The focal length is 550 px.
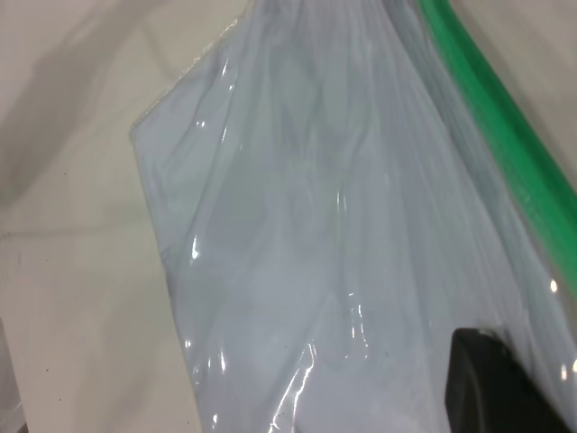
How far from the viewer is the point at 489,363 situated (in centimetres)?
10.7

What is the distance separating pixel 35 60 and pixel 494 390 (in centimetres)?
50.0

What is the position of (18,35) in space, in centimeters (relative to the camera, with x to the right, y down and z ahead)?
(-25.2, -17.6, 52.5)

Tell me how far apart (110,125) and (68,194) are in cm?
6.0

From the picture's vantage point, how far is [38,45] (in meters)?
0.50

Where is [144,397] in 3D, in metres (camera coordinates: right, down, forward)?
(-0.076, 0.097, 0.304)

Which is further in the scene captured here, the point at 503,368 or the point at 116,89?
the point at 116,89

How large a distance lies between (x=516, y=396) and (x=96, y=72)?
1.321 feet

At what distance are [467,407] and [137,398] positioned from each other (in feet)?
0.78

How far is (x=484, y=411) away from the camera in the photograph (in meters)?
0.09

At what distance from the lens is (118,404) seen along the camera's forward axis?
31.4cm

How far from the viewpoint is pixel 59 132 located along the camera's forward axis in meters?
0.43

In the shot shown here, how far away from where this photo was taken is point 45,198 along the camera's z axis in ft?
1.38

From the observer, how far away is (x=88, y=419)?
0.33 meters

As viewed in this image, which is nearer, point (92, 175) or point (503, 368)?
point (503, 368)

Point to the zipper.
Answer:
(504, 126)

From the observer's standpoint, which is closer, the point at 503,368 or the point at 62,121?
the point at 503,368

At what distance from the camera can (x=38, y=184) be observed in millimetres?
432
